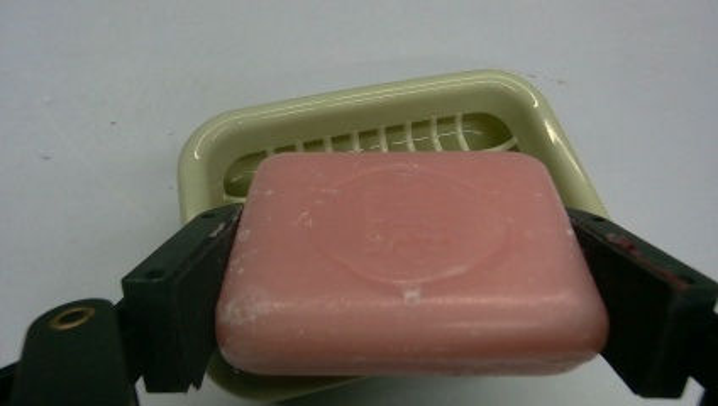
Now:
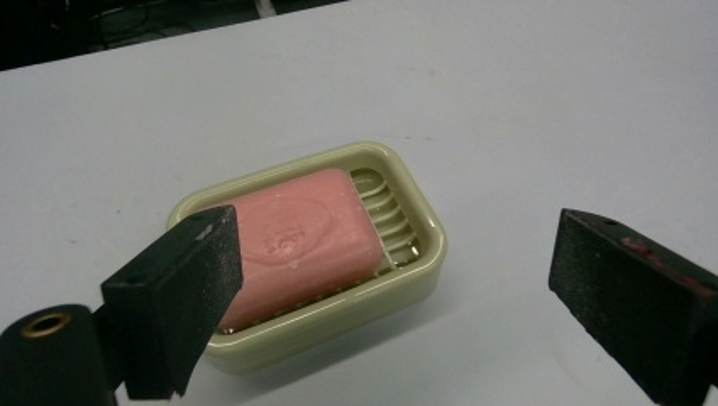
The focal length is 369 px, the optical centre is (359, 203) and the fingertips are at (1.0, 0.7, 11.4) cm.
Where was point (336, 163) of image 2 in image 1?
[447, 98]
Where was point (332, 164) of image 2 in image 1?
[442, 100]
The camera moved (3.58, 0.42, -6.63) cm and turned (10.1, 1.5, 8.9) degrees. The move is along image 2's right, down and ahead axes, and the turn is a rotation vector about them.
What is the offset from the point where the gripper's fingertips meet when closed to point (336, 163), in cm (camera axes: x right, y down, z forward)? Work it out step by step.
Same point in image 1: (447, 98)
Lens distortion: small
With the camera's turn undone = (447, 98) rotated by (-10.1, -1.5, -8.9) degrees = (422, 155)
Shift in x = 422 - 336 = 86 px
Pixels from centre = 422 - 359 = 63 px
Depth = (focal length * move right - pixels from centre * move ahead) / shift = (369 * 3.58 - 63 * (-6.63)) / 86 = (1321.02 - (-417.69)) / 86 = 1738.71 / 86 = 20.2 cm
Right of the camera = (x - centre x) * depth / focal length = (336 - 359) * 20.2 / 369 = -1.3 cm
Down from the camera = (y - centre y) * depth / focal length = (163 - 203) * 20.2 / 369 = -2.2 cm
Offset = (right, down, depth) - fingertips = (-1.3, -2.2, 20.2) - (1.0, 0.7, 11.4) = (-2.3, -2.9, 8.8) cm
Between the fingers? no
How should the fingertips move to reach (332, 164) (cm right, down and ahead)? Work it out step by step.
Same point in image 1: (442, 100)
Lens distortion: small
With the camera's turn undone = (442, 100) rotated by (-10.1, -1.5, -8.9) degrees = (418, 157)
Shift in x = 418 - 332 = 86 px
Pixels from centre = 418 - 359 = 59 px
Depth = (focal length * move right - pixels from centre * move ahead) / shift = (369 * 3.58 - 59 * (-6.63)) / 86 = (1321.02 - (-391.17)) / 86 = 1712.19 / 86 = 19.9 cm
Right of the camera = (x - centre x) * depth / focal length = (332 - 359) * 19.9 / 369 = -1.5 cm
Down from the camera = (y - centre y) * depth / focal length = (164 - 203) * 19.9 / 369 = -2.1 cm
Offset = (right, down, depth) - fingertips = (-1.5, -2.1, 19.9) - (1.0, 0.7, 11.4) = (-2.5, -2.8, 8.5) cm
Between the fingers? no
